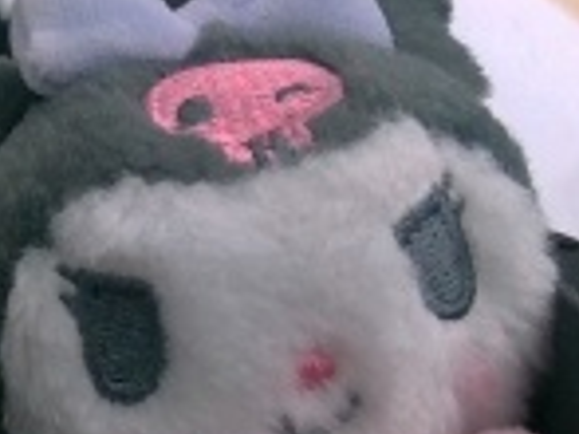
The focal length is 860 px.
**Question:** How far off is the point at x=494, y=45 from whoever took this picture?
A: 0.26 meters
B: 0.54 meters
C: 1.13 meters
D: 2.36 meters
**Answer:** B

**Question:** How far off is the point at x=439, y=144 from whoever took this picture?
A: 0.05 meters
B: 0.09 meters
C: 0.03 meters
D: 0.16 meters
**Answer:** B

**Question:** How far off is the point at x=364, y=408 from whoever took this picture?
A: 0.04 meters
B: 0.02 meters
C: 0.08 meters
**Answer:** C

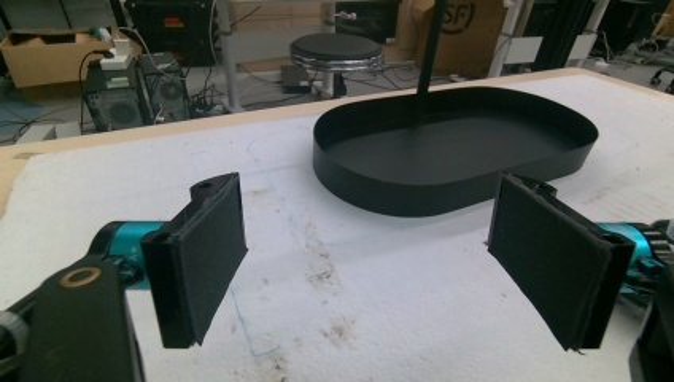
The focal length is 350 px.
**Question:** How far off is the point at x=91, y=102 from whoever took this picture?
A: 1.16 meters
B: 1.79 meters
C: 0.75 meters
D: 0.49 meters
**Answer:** A

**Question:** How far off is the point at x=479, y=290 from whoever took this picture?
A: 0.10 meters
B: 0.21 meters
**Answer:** B

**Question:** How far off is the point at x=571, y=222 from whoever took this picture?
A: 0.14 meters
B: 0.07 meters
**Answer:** B

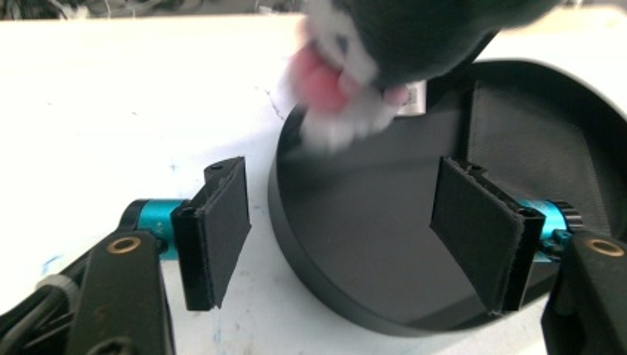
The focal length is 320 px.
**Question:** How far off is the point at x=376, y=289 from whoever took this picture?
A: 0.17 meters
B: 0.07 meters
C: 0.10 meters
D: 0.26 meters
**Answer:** A

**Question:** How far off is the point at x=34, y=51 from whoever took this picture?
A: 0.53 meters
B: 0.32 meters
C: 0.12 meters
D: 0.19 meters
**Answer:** D

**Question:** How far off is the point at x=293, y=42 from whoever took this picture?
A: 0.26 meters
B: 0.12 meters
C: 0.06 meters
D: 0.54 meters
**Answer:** A

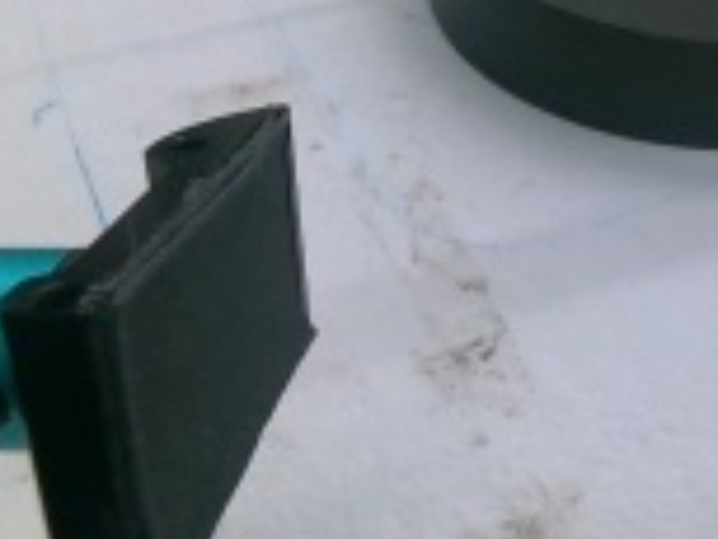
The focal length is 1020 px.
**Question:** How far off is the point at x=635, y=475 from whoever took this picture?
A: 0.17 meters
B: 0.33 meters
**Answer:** A

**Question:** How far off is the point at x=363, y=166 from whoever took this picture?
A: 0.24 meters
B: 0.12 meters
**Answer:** A

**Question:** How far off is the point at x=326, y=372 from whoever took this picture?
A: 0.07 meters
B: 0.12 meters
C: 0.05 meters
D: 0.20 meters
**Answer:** D

